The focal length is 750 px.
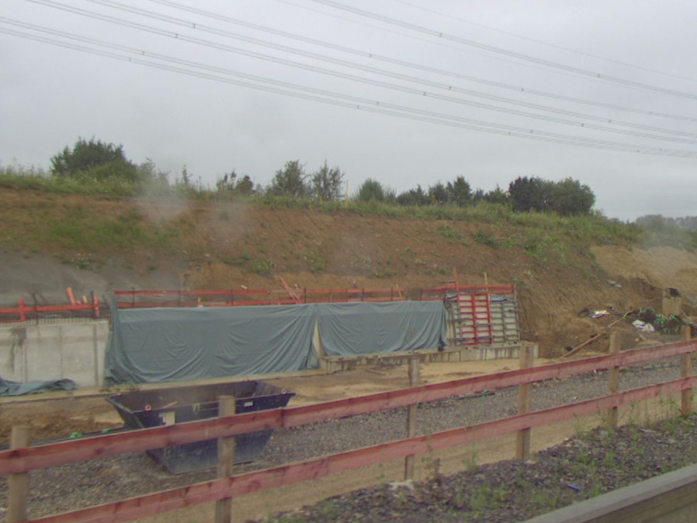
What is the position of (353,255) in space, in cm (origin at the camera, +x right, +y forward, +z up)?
(28, 4359, 34)

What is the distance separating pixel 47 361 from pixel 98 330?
7.30 feet

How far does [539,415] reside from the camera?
21910mm

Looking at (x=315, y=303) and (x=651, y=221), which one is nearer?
(x=315, y=303)

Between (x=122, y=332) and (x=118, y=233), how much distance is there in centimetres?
754

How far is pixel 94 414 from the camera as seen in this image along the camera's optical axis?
75.4ft

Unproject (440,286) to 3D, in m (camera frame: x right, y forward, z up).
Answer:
(5.13, 41.90, -1.37)

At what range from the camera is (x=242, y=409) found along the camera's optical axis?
16.3 meters

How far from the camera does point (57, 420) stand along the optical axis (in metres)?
20.8

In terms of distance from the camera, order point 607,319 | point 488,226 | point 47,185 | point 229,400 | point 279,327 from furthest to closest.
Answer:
point 488,226 → point 607,319 → point 47,185 → point 279,327 → point 229,400

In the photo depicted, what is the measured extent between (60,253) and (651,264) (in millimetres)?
47572

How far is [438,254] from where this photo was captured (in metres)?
48.5

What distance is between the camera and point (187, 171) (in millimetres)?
48024

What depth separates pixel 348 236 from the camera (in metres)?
45.4

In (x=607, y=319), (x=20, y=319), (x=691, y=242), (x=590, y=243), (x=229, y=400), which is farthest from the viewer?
(x=691, y=242)

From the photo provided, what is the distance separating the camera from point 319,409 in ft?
76.6

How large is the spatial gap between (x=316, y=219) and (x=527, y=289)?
14833 mm

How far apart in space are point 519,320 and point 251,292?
1755 centimetres

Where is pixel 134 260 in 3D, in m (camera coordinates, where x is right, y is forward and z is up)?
(-9.90, 34.51, 0.05)

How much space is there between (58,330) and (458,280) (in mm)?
22408

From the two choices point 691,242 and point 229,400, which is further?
point 691,242

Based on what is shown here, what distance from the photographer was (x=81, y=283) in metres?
31.7

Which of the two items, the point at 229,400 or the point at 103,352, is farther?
the point at 103,352
